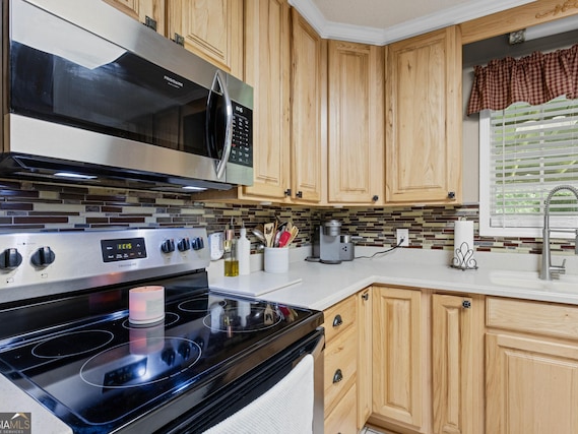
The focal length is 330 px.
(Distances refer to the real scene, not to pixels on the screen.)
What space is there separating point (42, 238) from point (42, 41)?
50 centimetres

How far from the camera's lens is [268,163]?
59.1 inches

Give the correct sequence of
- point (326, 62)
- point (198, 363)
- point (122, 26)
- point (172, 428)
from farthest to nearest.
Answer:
point (326, 62)
point (122, 26)
point (198, 363)
point (172, 428)

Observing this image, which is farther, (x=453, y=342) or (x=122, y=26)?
(x=453, y=342)

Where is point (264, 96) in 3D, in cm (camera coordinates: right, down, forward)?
(-11, -54, 147)

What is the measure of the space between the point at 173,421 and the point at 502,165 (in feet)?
7.28

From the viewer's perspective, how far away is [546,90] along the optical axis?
1817 millimetres

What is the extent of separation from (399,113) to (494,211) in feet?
2.81

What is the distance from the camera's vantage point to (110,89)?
33.1 inches

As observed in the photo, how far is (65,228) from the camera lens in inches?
40.7

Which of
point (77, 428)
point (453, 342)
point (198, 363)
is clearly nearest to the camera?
point (77, 428)

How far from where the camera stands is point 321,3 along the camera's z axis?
1.78 metres

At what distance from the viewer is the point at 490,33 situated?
1.81m

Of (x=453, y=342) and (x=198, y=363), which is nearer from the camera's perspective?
(x=198, y=363)

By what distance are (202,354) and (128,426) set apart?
0.84 feet

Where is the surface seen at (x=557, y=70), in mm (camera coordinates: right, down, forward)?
(1471, -801, 1779)

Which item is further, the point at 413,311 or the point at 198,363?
the point at 413,311

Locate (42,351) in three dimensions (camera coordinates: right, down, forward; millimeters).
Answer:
(-579, 315, 771)

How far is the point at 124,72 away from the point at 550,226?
223cm

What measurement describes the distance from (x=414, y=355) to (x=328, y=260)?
75 cm

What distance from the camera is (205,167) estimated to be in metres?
1.10

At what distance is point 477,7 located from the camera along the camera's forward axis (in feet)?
5.83

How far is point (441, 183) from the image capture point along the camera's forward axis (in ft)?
6.19
